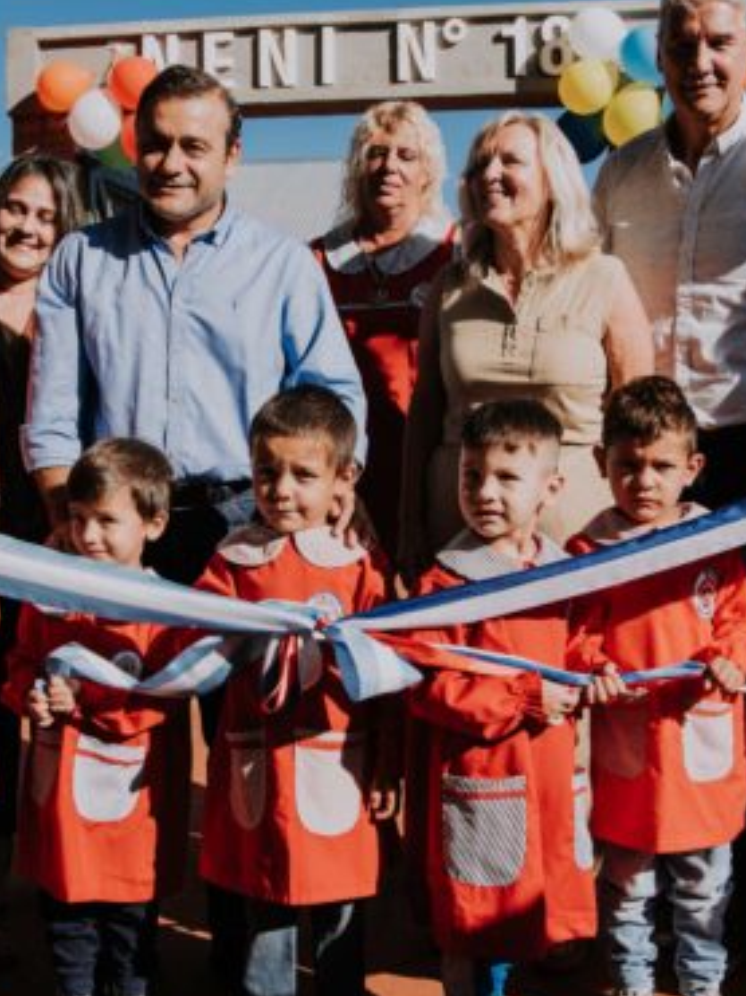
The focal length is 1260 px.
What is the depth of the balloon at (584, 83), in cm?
617.2
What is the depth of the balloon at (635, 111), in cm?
594.1
